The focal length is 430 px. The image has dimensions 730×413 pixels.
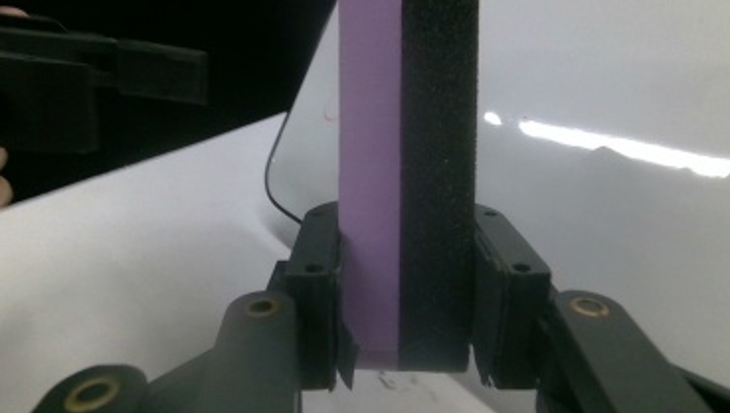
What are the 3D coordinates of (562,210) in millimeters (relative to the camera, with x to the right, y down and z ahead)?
(80, 2, 174)

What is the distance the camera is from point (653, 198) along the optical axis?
0.154 metres

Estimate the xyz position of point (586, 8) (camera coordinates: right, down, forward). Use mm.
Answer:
(96, -86, 187)

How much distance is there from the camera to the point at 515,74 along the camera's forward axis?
202 millimetres

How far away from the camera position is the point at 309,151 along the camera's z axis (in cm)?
29.0

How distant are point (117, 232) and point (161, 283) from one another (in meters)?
0.092

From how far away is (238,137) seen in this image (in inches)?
19.06

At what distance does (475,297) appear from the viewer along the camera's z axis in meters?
0.083

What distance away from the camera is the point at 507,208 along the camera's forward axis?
0.620ft

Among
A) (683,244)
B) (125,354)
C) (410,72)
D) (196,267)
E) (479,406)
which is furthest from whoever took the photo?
(196,267)

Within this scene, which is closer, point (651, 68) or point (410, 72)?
point (410, 72)

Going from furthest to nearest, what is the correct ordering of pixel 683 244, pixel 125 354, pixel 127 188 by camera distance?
pixel 127 188 > pixel 125 354 > pixel 683 244

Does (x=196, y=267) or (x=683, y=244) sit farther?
(x=196, y=267)

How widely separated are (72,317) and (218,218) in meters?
0.120

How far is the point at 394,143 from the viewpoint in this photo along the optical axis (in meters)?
0.076

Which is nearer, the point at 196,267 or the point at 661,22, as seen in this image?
the point at 661,22

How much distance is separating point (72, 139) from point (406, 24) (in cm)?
8.7

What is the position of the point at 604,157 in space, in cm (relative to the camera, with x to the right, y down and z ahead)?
(9.4, -1.9, 16.8)

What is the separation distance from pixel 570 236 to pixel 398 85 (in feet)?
0.411

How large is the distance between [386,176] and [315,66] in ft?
0.829

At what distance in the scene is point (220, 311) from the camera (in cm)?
25.7

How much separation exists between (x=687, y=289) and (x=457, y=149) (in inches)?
4.62

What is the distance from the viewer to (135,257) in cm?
31.2
